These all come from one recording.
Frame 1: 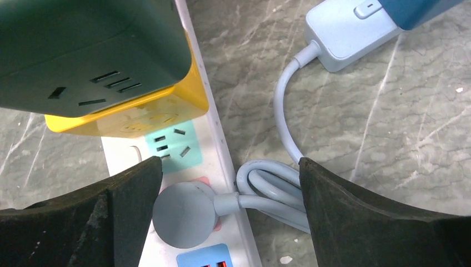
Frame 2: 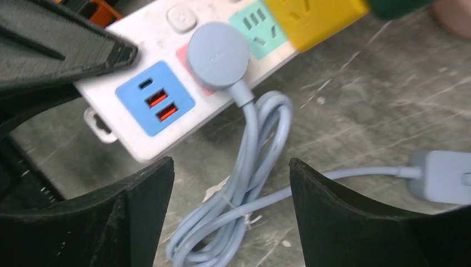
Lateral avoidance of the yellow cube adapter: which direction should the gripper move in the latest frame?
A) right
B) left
B
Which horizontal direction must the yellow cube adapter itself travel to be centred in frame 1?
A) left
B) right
B
